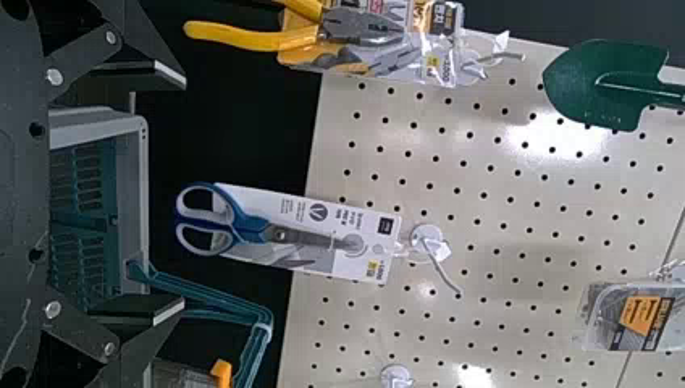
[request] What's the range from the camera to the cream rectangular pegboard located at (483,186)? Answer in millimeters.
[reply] 362
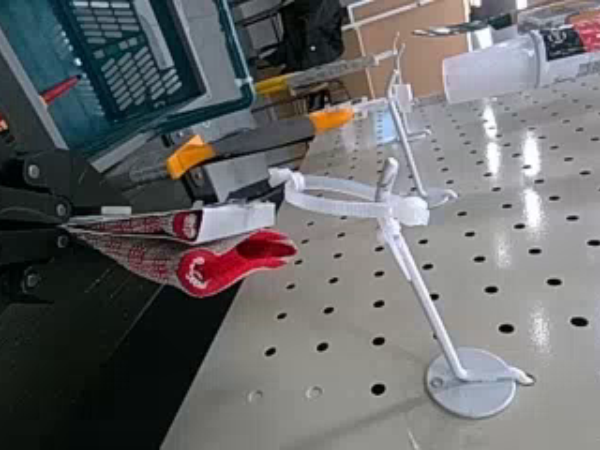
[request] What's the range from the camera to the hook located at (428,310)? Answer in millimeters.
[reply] 151
